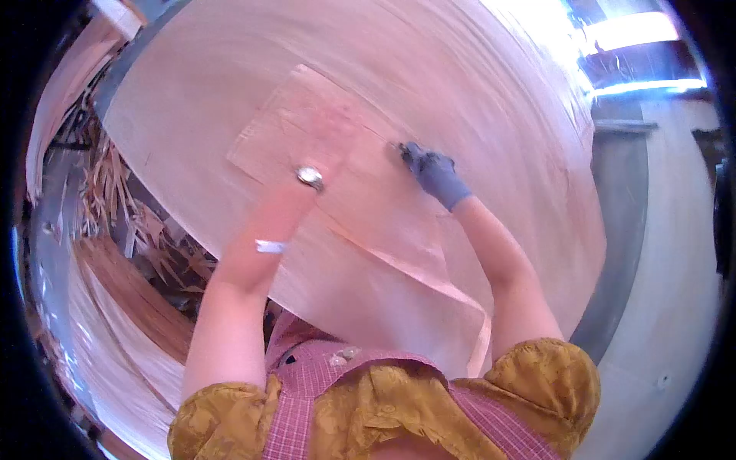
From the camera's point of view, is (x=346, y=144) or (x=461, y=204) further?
(x=346, y=144)

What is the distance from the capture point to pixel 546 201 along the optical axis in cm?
66.7

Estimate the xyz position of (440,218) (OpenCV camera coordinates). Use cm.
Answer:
(16.2, -0.5, 55.3)

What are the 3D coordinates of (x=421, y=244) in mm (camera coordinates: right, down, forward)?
(114, 54, 538)

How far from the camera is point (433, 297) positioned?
0.560 m

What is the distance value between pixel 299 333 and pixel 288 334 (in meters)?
0.034

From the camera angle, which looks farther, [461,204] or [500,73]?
[500,73]

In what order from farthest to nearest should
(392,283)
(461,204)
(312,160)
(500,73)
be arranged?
(500,73), (392,283), (312,160), (461,204)

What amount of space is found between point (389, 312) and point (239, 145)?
1.675ft

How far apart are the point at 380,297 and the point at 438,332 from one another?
215mm

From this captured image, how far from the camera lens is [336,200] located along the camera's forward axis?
468 mm

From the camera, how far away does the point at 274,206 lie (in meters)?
0.430

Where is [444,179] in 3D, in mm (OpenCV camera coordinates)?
(142, -81, 447)

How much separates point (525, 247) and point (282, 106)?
0.788m

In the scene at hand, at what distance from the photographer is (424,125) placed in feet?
1.712

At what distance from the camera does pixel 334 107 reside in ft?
1.473

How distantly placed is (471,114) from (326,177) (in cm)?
43.1

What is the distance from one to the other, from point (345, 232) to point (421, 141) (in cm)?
27.1

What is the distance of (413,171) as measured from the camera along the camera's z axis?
485 millimetres

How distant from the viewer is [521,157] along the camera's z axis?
623 millimetres

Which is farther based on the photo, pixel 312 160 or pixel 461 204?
pixel 312 160

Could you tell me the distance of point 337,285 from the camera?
502mm

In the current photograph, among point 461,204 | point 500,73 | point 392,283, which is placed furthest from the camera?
point 500,73
